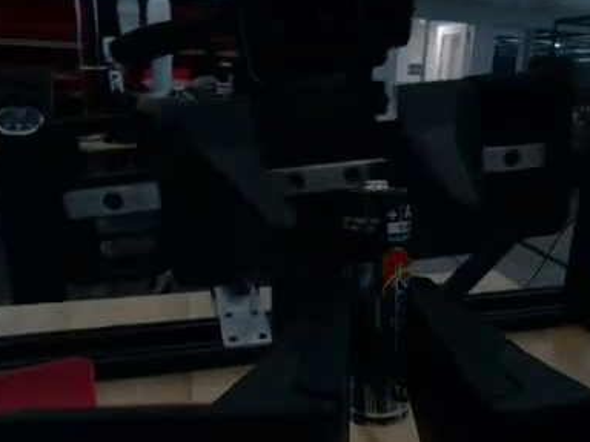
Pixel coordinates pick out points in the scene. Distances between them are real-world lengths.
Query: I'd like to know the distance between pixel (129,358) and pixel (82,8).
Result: 3526 millimeters.
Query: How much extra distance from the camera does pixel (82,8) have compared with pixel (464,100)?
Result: 3242 millimeters.
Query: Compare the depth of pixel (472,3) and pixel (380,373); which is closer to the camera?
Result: Pixel (380,373).
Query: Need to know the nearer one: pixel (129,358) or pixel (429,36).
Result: Pixel (129,358).
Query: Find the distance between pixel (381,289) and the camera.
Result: 95 millimeters.
